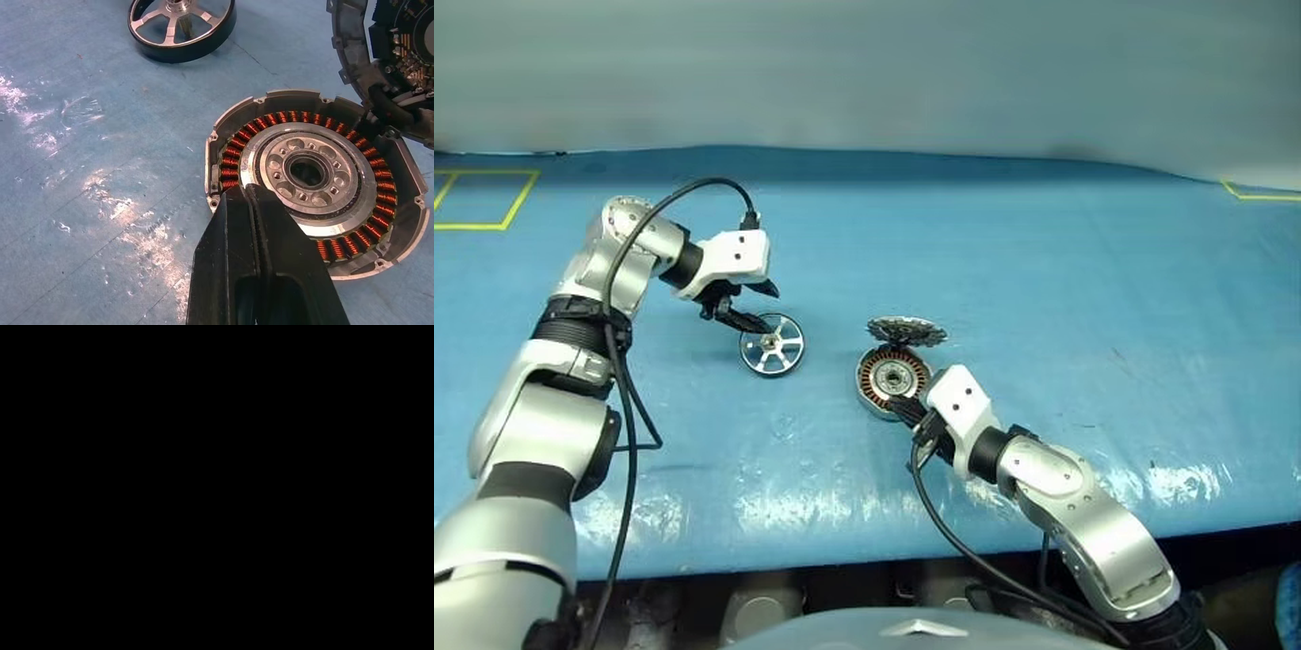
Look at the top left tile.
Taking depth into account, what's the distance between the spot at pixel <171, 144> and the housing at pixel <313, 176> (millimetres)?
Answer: About 86 millimetres.
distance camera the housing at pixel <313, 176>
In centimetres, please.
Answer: About 13.7 centimetres.
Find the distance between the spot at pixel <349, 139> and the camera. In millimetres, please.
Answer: About 142 millimetres.
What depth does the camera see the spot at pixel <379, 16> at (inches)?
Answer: About 4.4 inches.
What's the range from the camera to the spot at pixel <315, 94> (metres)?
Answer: About 0.149 metres.
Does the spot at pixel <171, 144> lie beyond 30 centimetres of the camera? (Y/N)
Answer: N.
